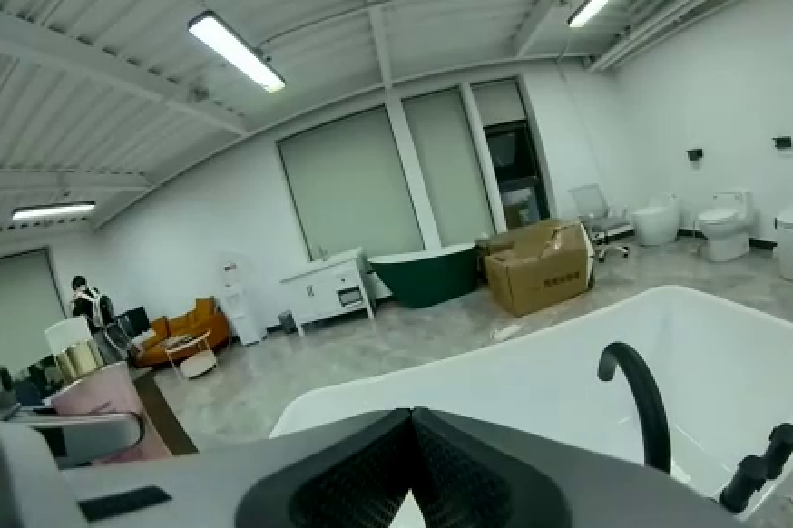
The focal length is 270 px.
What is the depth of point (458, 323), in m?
2.404
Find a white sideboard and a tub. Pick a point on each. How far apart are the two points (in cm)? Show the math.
White sideboard: pixel (327, 287), depth ≈ 310.1 cm
Tub: pixel (436, 274), depth ≈ 293.0 cm
Difference in the image plane ≈ 125.9 cm
Depth difference = 310.1 - 293.0 = 17.1 cm
Distance = √(difference in the image plane² + depth difference²) = √(125.9² + 17.1²) = 127.1 cm
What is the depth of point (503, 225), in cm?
354.7
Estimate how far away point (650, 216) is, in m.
2.698
